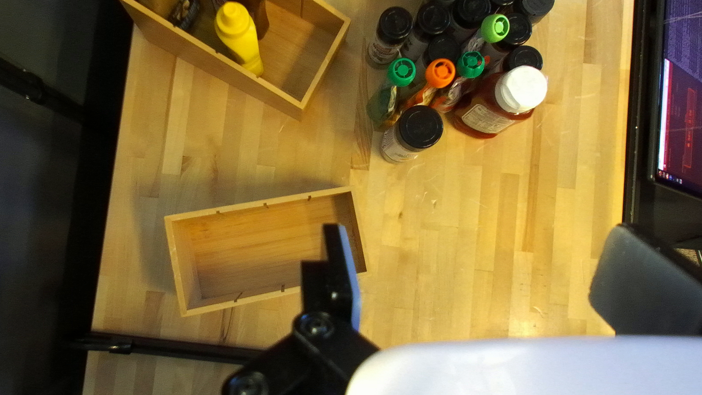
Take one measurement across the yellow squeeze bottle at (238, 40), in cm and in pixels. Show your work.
True size ≈ 4.1 cm
Endpoints: (228, 46), (256, 32)
Size in pixels = √((256 - 228)² + (46 - 32)²) = 31 px
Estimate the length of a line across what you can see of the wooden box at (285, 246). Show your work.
True size ≈ 26.4 cm
Endpoints: (172, 266), (360, 234)
Size in pixels = √((360 - 172)² + (266 - 234)²) = 191 px
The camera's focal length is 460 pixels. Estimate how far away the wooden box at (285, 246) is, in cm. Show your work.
Distance from the camera = focal length × true size / size in pixels = 460 × 26.4 / 191 = 63.6 cm
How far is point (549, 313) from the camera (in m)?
0.669
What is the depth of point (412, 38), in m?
0.622
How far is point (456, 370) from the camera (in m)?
0.075
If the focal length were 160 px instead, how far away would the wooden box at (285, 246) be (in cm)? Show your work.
Distance from the camera = focal length × true size / size in pixels = 160 × 26.4 / 191 = 22.1 cm
